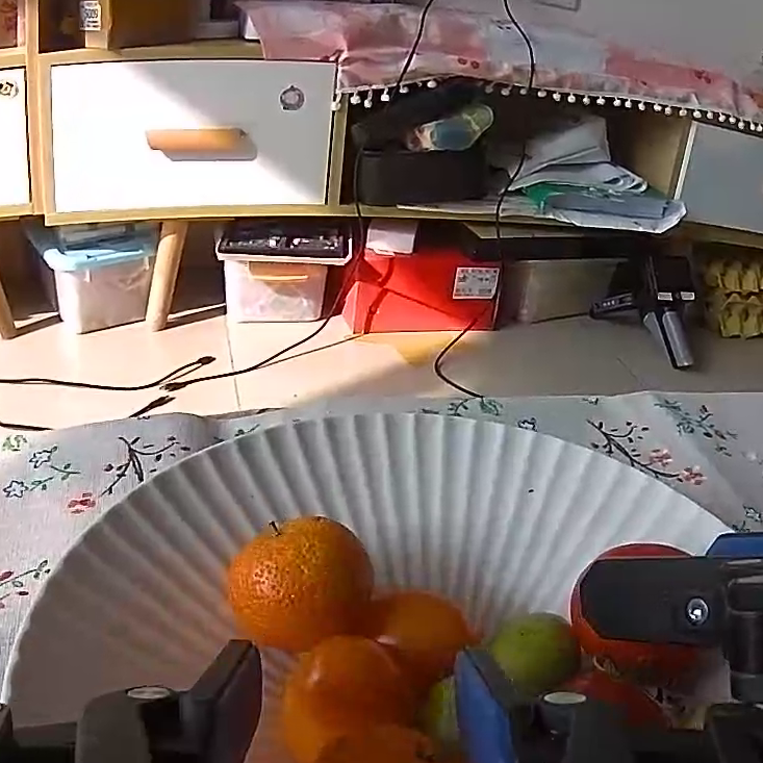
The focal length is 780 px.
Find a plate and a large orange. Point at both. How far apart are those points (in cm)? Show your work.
Plate: at (486, 515), depth ≈ 23.3 cm
Large orange: at (302, 586), depth ≈ 18.0 cm
Difference in the image plane ≈ 5.4 cm
Depth difference = 23.3 - 18.0 = 5.3 cm
Distance = √(difference in the image plane² + depth difference²) = √(5.4² + 5.3²) = 7.6 cm
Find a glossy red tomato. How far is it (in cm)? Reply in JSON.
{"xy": [671, 665], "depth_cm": 17.3}
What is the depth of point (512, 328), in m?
1.144
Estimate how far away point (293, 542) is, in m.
0.185
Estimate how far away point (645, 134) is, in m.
1.039
